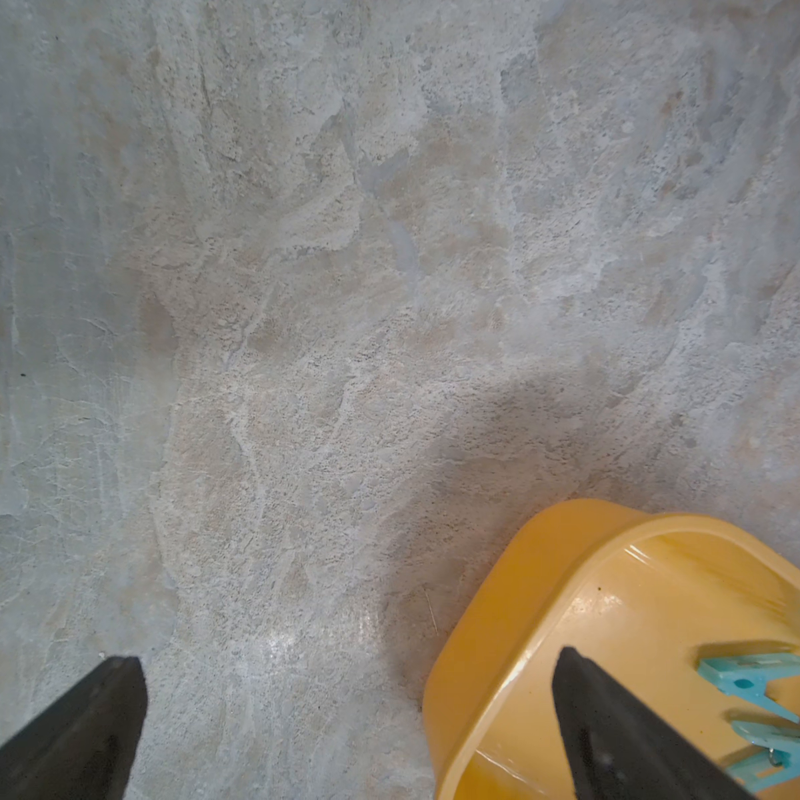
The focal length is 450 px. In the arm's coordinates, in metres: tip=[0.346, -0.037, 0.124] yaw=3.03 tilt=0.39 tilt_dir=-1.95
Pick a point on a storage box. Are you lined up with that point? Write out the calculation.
Storage box: pixel (628, 587)
Spot straight below the gripper: (328, 509)
Gap right in the image ≈ 0.147 m
Gap up in the image ≈ -0.041 m
Image right, in the arm's axes = (cos(yaw), sin(yaw)) = (cos(3.03), sin(3.03)) = (-0.994, 0.111)
Image up, in the arm's axes = (-sin(yaw), cos(yaw)) = (-0.111, -0.994)
Move = gap right * image right + gap up * image up = 0.147 * (-0.994, 0.111) + (-0.041) * (-0.111, -0.994) = (-0.142, 0.057) m
New position = tip + move = (0.346, -0.037) + (-0.142, 0.057) = (0.204, 0.020) m
Distance to move = sqrt((-0.142)^2 + 0.057^2) = 0.153 m
Lined up (within 0.02 m)? 0.153 >= 0.02, so no
